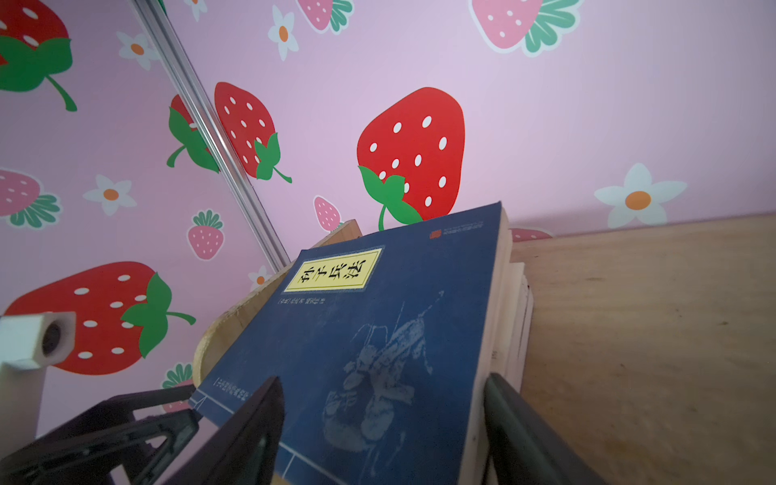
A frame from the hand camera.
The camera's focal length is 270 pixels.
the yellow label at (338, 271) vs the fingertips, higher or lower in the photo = higher
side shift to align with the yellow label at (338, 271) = left: 3.0 centimeters
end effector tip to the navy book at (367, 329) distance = 3.8 centimeters
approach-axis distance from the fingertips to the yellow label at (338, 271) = 9.7 centimeters
